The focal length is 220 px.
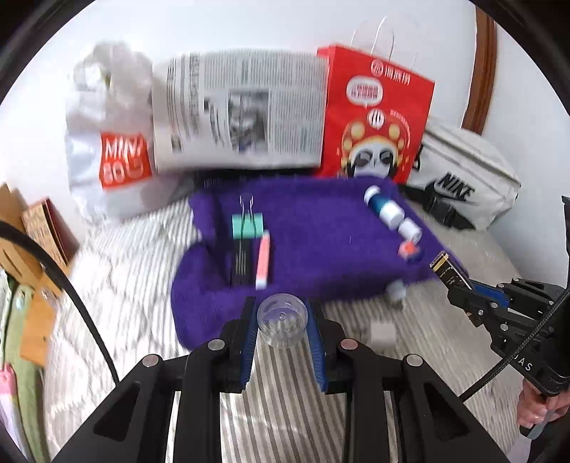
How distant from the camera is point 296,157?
339 mm

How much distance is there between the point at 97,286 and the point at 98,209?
13.6cm

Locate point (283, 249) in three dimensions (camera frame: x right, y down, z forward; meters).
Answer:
(0.003, 0.002, 0.280)

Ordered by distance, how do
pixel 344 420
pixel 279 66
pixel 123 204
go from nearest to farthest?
pixel 344 420, pixel 279 66, pixel 123 204

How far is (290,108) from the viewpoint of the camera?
0.289m

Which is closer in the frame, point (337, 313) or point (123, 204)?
point (337, 313)

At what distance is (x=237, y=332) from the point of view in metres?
0.087

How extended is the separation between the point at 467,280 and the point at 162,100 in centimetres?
40.0

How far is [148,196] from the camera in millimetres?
290

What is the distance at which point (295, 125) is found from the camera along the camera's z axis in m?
0.307

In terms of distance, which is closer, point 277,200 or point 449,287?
point 449,287

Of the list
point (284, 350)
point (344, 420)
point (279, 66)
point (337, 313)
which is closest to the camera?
point (344, 420)

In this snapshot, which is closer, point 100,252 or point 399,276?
point 399,276

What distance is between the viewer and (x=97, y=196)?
0.245 meters

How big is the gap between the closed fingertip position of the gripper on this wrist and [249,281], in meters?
0.105

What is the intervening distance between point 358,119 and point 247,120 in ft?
0.621

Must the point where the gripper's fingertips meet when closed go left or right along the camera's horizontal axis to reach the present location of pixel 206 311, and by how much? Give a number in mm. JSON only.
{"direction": "left", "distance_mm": 67}

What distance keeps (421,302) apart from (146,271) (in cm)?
35.9

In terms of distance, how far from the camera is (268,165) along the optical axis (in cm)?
32.3

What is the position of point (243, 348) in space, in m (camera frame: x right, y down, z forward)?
(-0.015, 0.039, 0.077)

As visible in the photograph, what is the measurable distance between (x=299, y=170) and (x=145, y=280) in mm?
300

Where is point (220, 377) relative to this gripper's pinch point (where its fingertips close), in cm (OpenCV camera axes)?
(-2.2, 1.2, -6.4)

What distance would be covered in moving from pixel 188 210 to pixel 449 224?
505mm

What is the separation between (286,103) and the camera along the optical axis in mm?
282

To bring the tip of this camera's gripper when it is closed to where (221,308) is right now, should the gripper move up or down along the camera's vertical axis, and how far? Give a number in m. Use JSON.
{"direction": "down", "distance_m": 0.021}

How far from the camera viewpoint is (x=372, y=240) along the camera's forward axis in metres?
0.305

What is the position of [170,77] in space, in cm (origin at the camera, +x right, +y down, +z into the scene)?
(-16.0, -24.5, 21.4)
